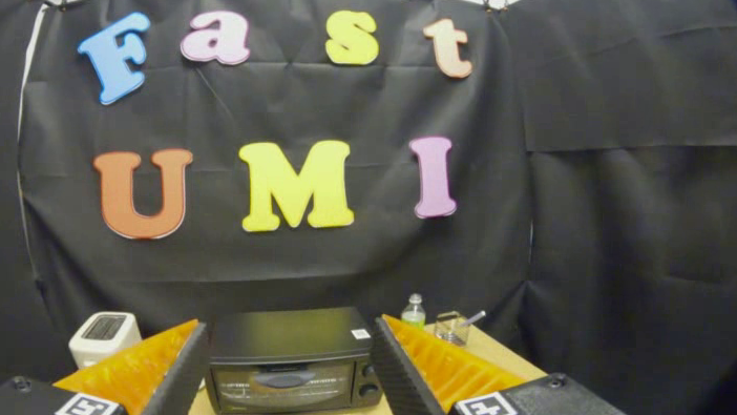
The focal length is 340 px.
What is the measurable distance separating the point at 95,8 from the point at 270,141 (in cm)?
90.3

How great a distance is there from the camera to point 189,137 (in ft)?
3.047

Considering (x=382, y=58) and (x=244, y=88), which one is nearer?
(x=244, y=88)

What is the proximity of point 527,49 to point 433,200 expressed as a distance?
0.835m

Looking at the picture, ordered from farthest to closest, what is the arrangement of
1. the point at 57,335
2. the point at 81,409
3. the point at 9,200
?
the point at 57,335, the point at 9,200, the point at 81,409

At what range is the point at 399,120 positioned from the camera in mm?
1176

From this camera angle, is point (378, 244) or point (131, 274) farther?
point (378, 244)

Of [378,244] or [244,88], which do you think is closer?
[244,88]

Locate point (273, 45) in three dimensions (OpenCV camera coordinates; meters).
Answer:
(-0.290, -0.623, 1.000)

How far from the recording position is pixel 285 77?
103.0cm

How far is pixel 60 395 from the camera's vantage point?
0.159ft

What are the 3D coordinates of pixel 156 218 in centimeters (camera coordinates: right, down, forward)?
(-63.2, 4.0, 89.8)

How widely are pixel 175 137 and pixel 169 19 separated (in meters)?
0.500

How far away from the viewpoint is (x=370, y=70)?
112.8 centimetres

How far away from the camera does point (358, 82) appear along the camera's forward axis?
1117 mm

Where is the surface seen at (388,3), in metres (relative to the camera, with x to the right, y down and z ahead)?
(0.131, -0.909, 1.136)

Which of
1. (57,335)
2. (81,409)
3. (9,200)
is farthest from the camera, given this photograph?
(57,335)

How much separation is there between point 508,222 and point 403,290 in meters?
0.513

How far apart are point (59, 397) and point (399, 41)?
1.372m

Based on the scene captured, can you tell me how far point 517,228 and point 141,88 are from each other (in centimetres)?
147.7

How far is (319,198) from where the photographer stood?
1.101 m

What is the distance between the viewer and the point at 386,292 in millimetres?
1174

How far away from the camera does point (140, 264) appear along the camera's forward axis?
871 mm
